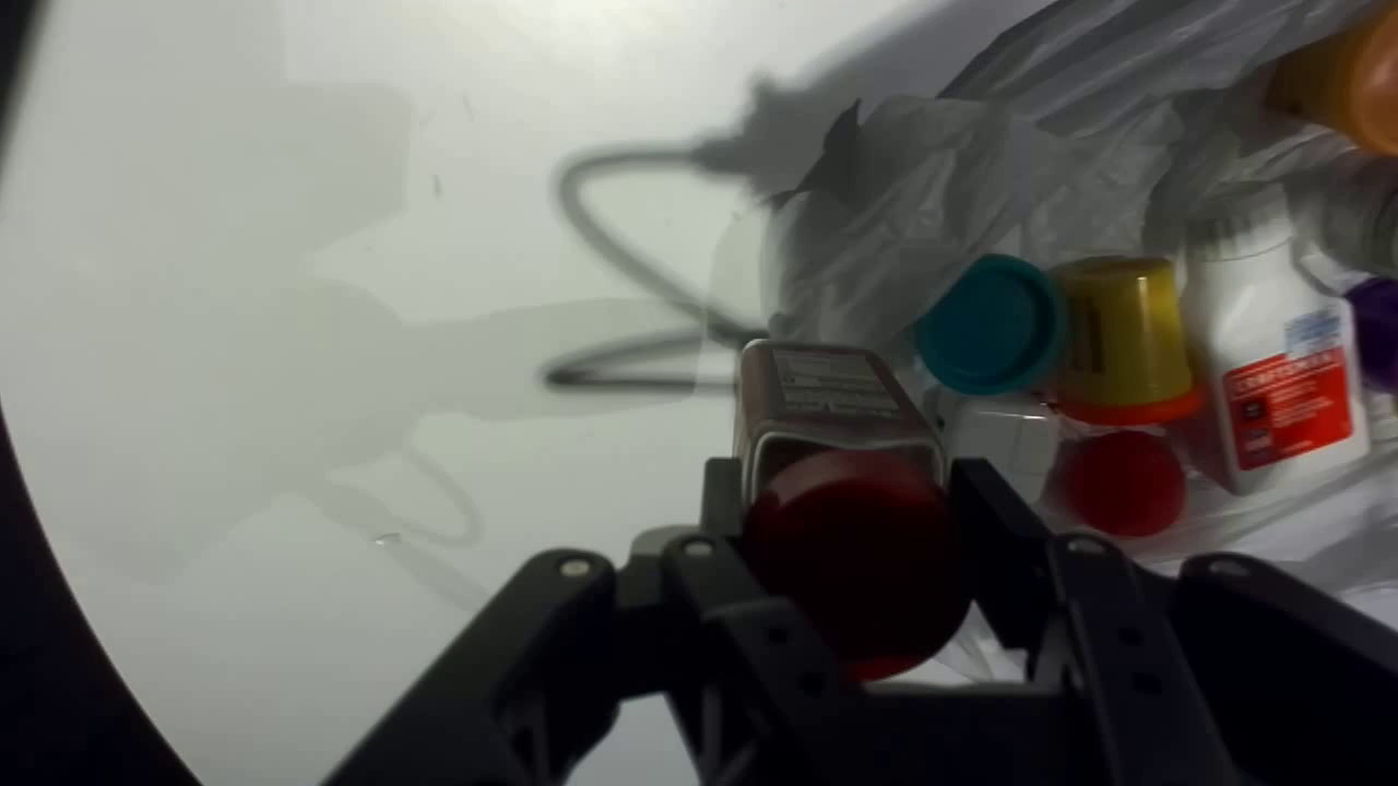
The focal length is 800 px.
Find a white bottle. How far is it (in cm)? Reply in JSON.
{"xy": [1279, 429], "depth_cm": 31.0}
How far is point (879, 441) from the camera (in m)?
0.166
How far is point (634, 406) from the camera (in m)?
0.366
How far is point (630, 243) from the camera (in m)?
0.333
